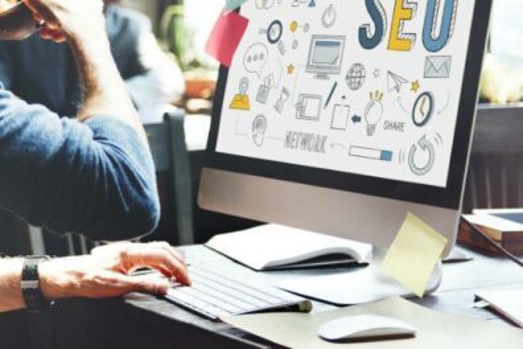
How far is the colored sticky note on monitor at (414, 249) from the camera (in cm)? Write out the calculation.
Edges: (431, 226), (399, 284)
Actual size ≈ 8.1 cm
Apparent size = √((431 − 399)² + (284 − 226)²) = 66 px
Focal length ≈ 1570 px
Distance = focal length × actual size ÷ apparent size = 1570 × 8.1 ÷ 66 = 192.7 cm
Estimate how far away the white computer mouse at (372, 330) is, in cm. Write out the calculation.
Edges: (317, 334), (415, 329)
Actual size ≈ 11.0 cm
Apparent size = √((415 − 317)² + (334 − 329)²) = 98 px
Distance = focal length × actual size ÷ apparent size = 1570 × 11.0 ÷ 98 = 176.2 cm
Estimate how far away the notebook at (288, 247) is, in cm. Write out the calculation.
Edges: (220, 253), (369, 244)
Actual size ≈ 20.6 cm
Apparent size = √((369 − 220)² + (253 − 244)²) = 149 px
Distance = focal length × actual size ÷ apparent size = 1570 × 20.6 ÷ 149 = 217.1 cm
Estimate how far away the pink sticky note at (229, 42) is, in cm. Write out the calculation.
Edges: (236, 12), (215, 60)
Actual size ≈ 7.5 cm
Apparent size = √((236 − 215)² + (60 − 12)²) = 52 px
Distance = focal length × actual size ÷ apparent size = 1570 × 7.5 ÷ 52 = 226.4 cm
